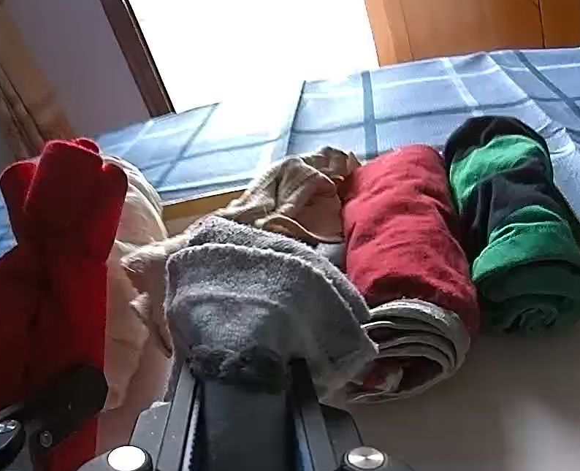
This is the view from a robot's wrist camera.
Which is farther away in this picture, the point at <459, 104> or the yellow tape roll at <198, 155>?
not visible
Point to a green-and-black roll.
<519, 235>
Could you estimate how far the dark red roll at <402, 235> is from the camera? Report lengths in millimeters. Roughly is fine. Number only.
209
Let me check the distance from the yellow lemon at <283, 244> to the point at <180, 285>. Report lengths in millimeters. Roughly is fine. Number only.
no yellow lemon in view
